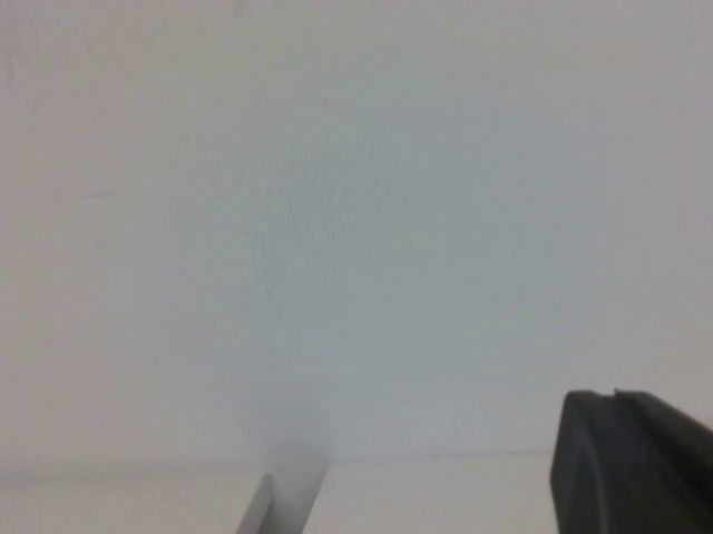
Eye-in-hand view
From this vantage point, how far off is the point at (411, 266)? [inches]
23.5
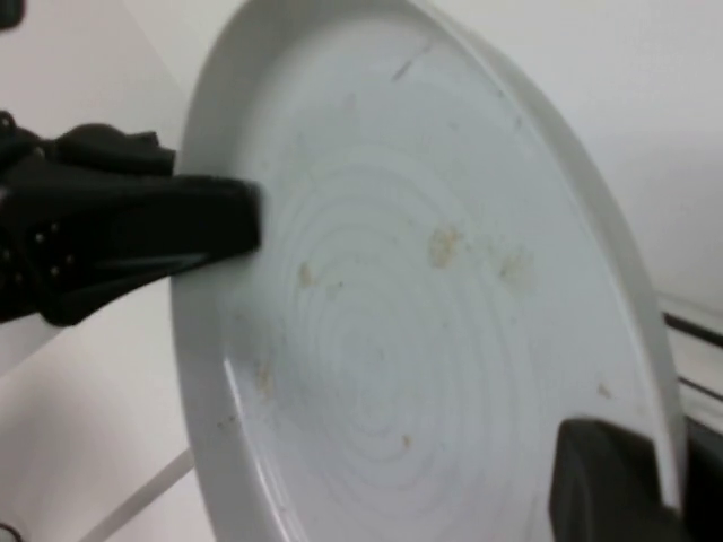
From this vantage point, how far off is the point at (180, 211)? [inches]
8.4
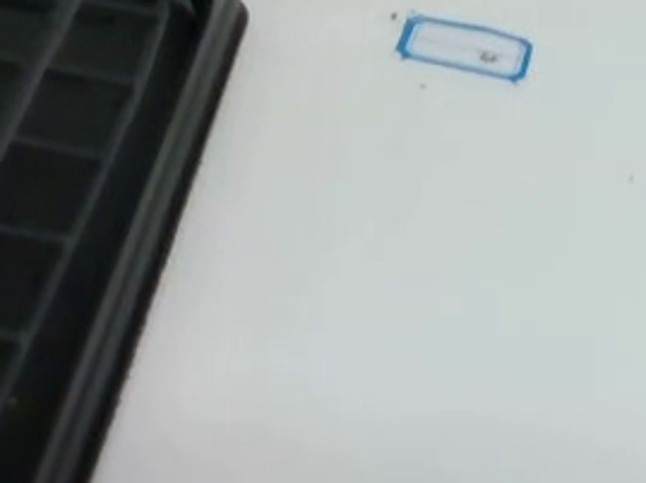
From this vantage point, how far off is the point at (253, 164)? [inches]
14.2
